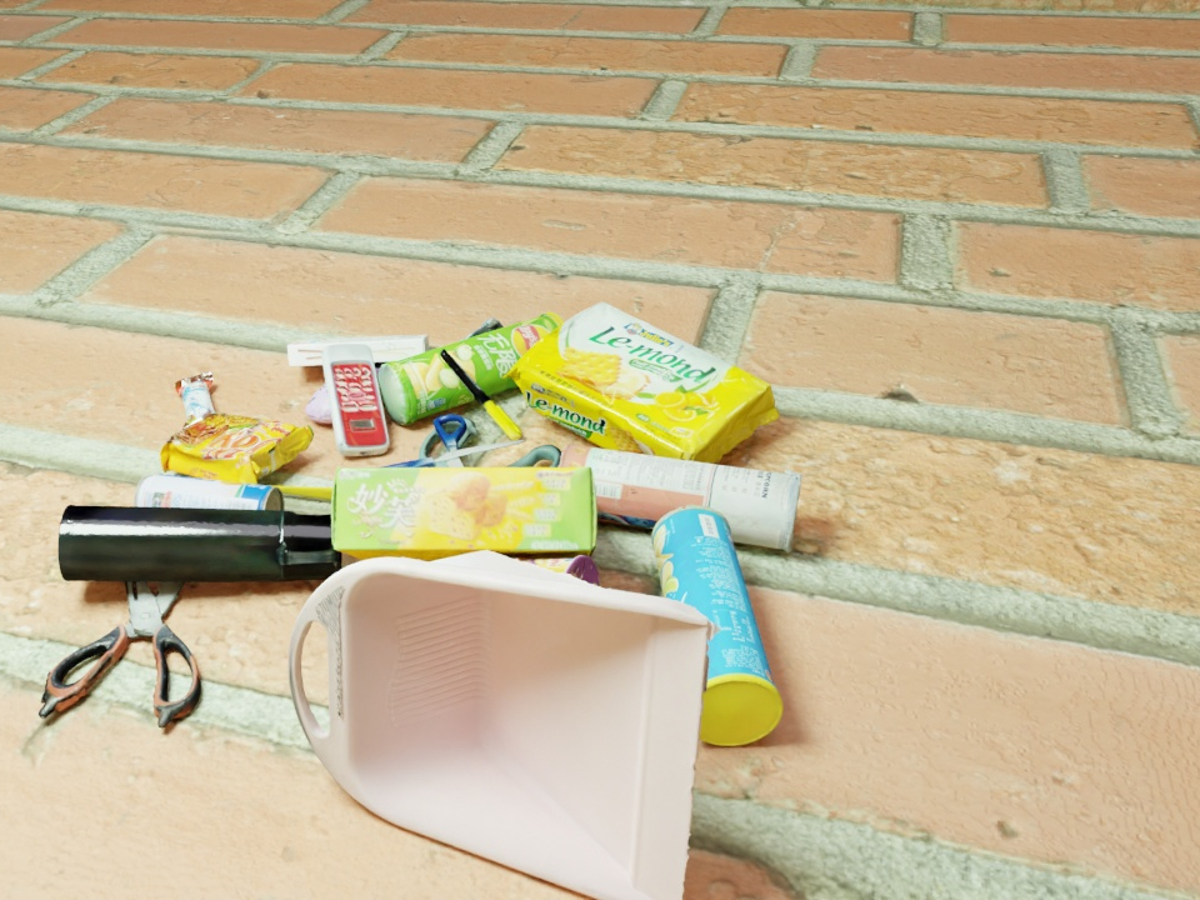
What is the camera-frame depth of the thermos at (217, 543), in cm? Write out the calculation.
Edges: (58, 546), (340, 554)
Real span across the line of sight ≈ 24.8 cm
Span in the image = √((340 − 58)² + (554 − 546)²) = 282 px
Focal length ≈ 1150 px
Depth = focal length × real span / span in the image = 1150 × 24.8 / 282 = 101.1 cm
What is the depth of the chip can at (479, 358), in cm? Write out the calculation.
Edges: (378, 384), (561, 325)
Real span across the line of sight ≈ 21.1 cm
Span in the image = √((561 − 378)² + (384 − 325)²) = 192 px
Depth = focal length × real span / span in the image = 1150 × 21.1 / 192 = 126.4 cm
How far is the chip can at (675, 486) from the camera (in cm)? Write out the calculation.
Edges: (593, 486), (796, 512)
Real span across the line of sight ≈ 18.7 cm
Span in the image = √((796 − 593)² + (512 − 486)²) = 205 px
Depth = focal length × real span / span in the image = 1150 × 18.7 / 205 = 104.9 cm
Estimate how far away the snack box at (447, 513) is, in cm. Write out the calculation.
Edges: (330, 513), (595, 513)
Real span across the line of sight ≈ 22.5 cm
Span in the image = 595 − 330 = 265 px
Depth = focal length × real span / span in the image = 1150 × 22.5 / 265 = 97.6 cm
